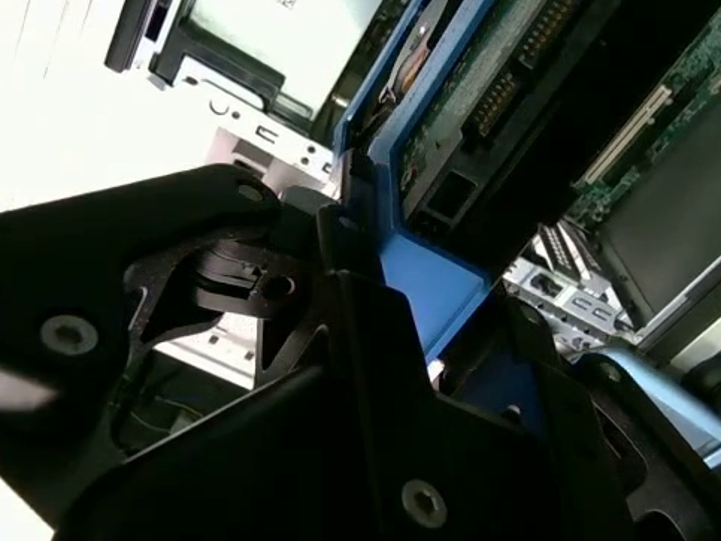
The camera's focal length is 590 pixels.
In the depth comparison of the spot at (11, 106) and the spot at (462, 76), the closer one is the spot at (462, 76).
The depth gap between the spot at (670, 452) and the farther spot at (636, 217) is 333 millimeters.
The vector from the spot at (332, 112) to the spot at (462, 76) has a length of 180 millimeters.
Comparing the spot at (332, 112) and the spot at (653, 444), the more distant object is the spot at (332, 112).
